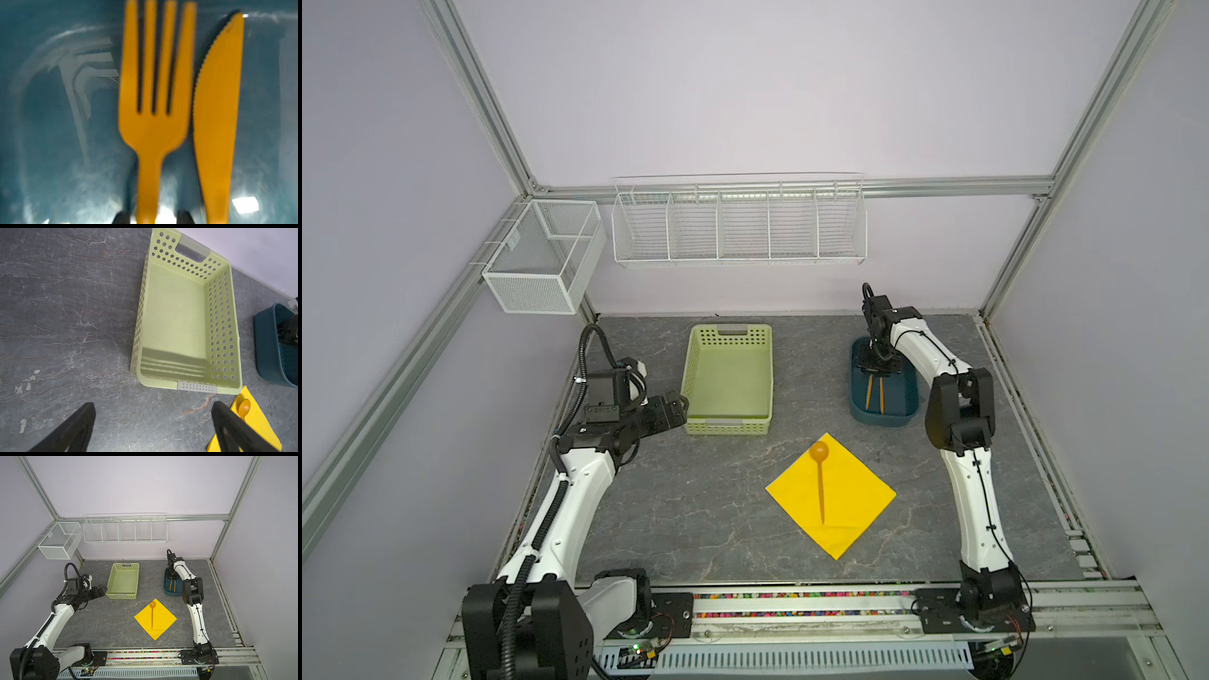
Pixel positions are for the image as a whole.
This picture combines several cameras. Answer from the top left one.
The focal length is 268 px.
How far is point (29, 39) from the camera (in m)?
0.081
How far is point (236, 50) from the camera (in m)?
0.081
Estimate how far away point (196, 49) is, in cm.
8.2
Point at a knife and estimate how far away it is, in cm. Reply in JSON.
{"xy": [217, 113], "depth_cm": 8.7}
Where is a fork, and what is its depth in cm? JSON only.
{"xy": [154, 109], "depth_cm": 8.5}
